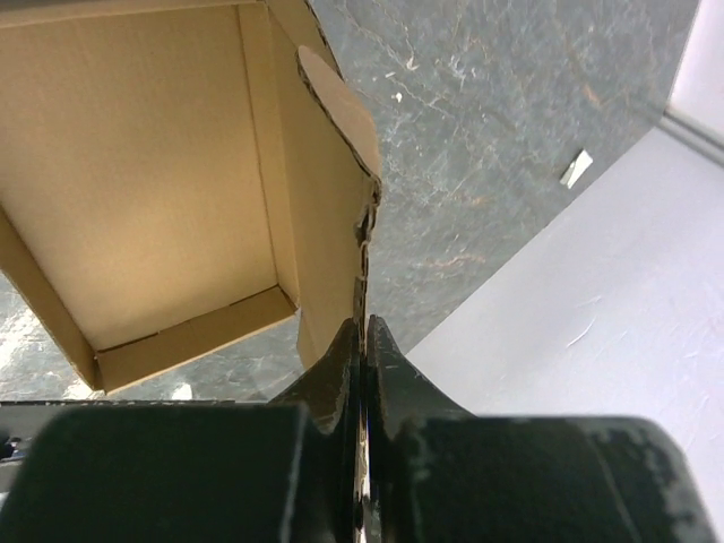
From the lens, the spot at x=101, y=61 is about 192 millimetres away.
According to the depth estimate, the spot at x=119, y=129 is 213 millimetres from the camera.
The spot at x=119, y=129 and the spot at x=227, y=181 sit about 64 millimetres from each other.
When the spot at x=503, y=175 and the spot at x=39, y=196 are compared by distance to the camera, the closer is the spot at x=39, y=196.
